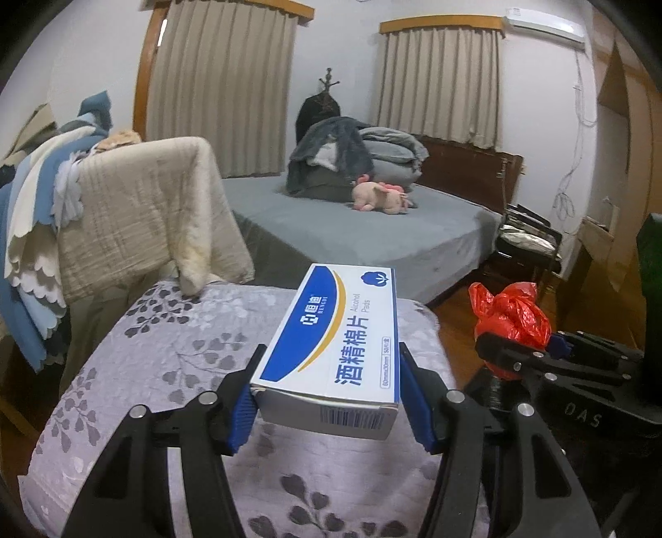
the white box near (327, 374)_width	0.054m
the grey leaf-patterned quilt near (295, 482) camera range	0.194m
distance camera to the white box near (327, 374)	0.090m
